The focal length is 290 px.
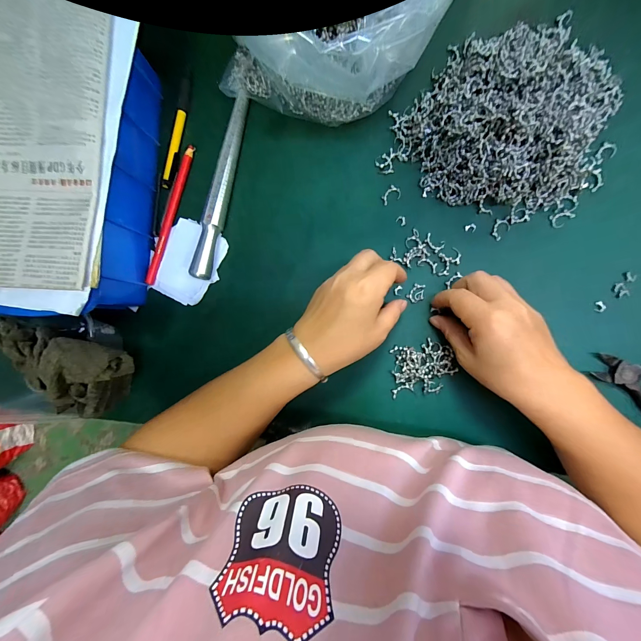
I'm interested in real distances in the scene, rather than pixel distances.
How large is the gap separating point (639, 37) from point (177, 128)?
494 millimetres

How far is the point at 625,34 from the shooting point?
295 mm

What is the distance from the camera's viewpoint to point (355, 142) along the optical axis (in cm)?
31.6

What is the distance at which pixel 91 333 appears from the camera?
27.3 cm

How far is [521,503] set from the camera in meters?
0.178

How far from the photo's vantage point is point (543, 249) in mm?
299

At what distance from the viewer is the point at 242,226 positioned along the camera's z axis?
328 mm

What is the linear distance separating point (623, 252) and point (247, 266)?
0.383m

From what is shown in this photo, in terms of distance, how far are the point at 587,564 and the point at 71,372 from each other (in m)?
0.380

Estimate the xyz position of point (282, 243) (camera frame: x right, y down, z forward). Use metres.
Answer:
(-0.043, -0.085, 0.319)

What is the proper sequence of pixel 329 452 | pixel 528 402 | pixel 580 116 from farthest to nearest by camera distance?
pixel 580 116 → pixel 528 402 → pixel 329 452

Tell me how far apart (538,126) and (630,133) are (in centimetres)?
11.2

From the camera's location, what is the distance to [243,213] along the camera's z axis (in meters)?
0.329

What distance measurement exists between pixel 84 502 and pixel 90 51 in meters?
0.342

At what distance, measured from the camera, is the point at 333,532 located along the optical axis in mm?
151

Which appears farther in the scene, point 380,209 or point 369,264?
point 380,209

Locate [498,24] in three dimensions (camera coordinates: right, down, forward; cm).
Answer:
(19.2, -32.0, 31.2)

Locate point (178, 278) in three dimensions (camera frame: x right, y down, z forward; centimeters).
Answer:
(-16.1, -4.8, 32.8)

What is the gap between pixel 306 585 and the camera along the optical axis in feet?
0.418

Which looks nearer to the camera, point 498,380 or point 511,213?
point 498,380

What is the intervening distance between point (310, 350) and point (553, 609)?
0.184 meters

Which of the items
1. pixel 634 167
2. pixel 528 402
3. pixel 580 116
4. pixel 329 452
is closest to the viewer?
pixel 329 452
